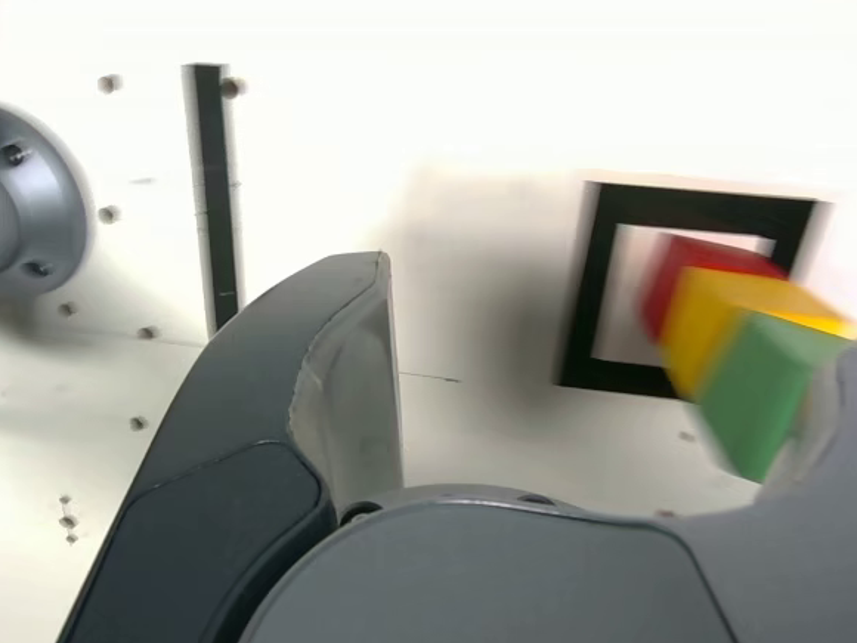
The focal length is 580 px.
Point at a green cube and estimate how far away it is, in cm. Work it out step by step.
Position in the image: (749, 399)
Endpoints: (722, 447), (799, 325)
Size in the image = √((799 - 722)² + (447 - 325)²) = 144 px
Real size ≈ 4.6 cm
Distance = focal length · real size / size in the image = 580 · 4.6 / 144 = 18.5 cm
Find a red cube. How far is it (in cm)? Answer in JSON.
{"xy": [677, 252], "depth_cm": 25.0}
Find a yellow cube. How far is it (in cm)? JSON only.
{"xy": [709, 299], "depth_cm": 20.9}
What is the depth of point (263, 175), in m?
0.28
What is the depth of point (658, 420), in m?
0.30
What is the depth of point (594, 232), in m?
0.27
